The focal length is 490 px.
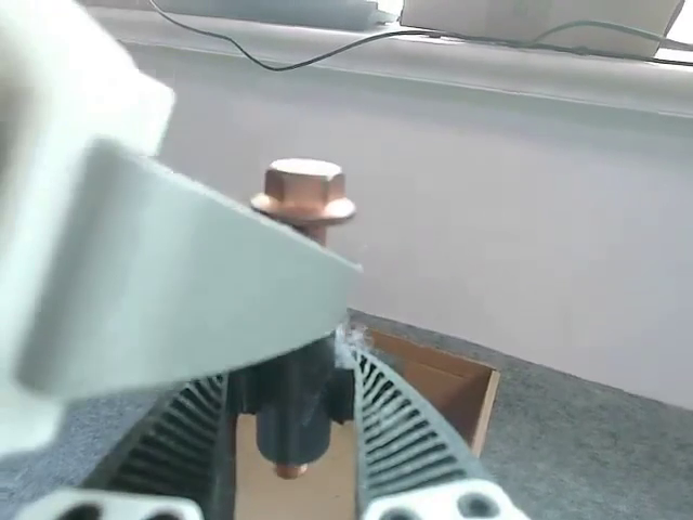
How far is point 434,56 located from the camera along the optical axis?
1.096 ft

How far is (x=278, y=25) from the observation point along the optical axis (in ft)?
1.26

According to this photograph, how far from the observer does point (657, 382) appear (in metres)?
0.41

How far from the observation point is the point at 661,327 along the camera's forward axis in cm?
39.3

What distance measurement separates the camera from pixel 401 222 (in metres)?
0.46

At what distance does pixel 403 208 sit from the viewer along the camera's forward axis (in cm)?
44.8

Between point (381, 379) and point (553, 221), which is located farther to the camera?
point (553, 221)

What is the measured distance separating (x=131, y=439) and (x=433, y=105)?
0.36 m

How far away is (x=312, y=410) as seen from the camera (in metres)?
0.11

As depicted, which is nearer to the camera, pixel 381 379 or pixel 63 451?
pixel 381 379

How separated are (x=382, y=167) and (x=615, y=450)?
0.978ft

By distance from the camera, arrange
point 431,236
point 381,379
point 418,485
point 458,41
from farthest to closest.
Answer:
point 431,236 → point 458,41 → point 381,379 → point 418,485

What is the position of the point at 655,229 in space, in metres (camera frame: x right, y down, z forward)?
(0.222, -0.023, 0.362)

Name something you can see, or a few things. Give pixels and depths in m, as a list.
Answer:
- black sleeve [293,406]: 0.106 m

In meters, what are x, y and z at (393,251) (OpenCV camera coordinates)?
(0.037, -0.008, 0.473)

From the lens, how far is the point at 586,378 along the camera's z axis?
1.450 feet

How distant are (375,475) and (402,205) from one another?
0.38 meters

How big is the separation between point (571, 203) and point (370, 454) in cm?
34.7
